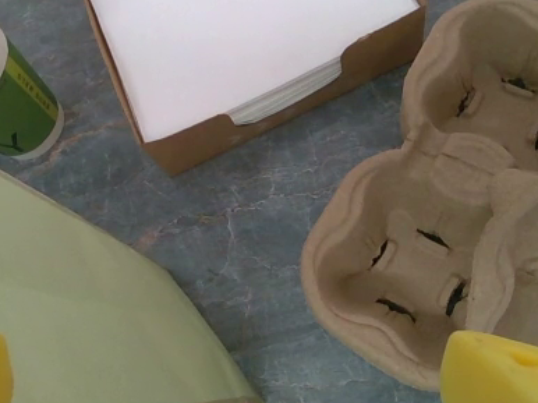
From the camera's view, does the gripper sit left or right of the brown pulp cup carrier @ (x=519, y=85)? Left.
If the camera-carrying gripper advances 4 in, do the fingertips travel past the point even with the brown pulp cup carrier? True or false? False.
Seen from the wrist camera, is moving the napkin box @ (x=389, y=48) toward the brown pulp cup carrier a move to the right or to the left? Right.
